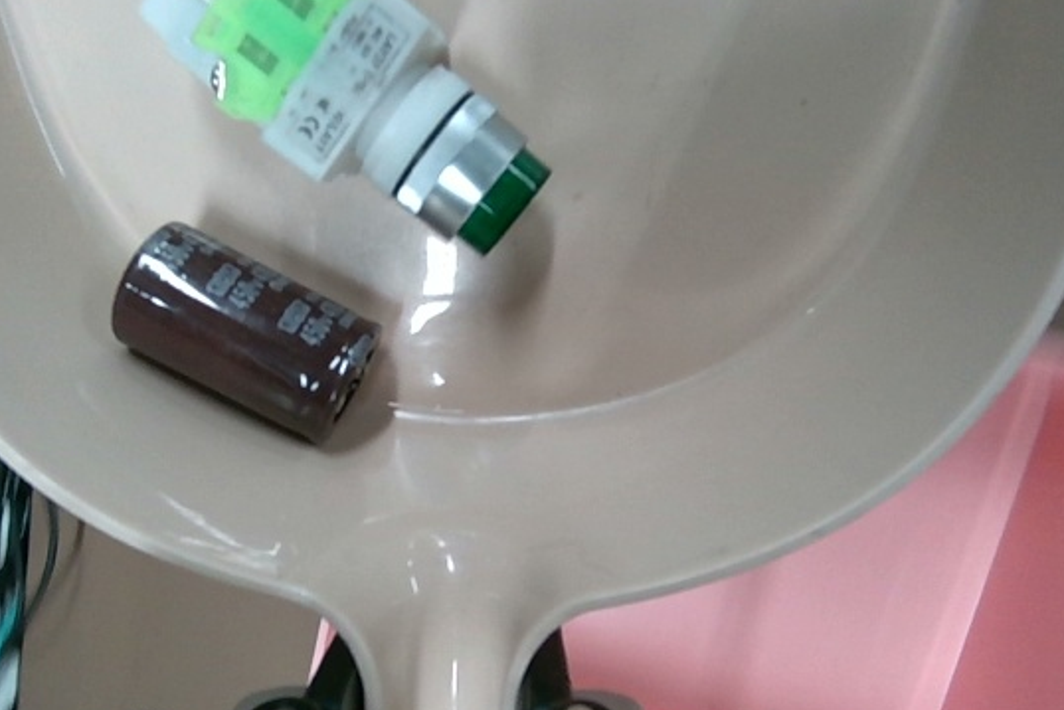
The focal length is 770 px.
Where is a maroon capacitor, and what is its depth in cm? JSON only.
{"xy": [246, 331], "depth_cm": 16.9}
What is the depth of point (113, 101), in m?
0.177
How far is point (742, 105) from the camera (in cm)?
16.9
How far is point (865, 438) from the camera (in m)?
0.142
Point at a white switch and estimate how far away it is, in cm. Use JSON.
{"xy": [353, 82], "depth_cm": 16.5}
